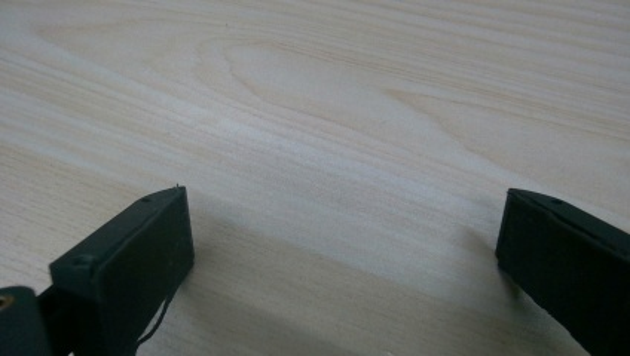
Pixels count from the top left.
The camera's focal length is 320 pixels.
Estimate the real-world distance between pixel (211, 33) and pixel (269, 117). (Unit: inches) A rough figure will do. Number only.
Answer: 2
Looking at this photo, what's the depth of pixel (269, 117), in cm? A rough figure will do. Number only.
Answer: 12
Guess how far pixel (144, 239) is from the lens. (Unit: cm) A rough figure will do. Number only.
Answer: 6
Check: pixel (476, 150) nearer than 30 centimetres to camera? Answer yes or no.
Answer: Yes
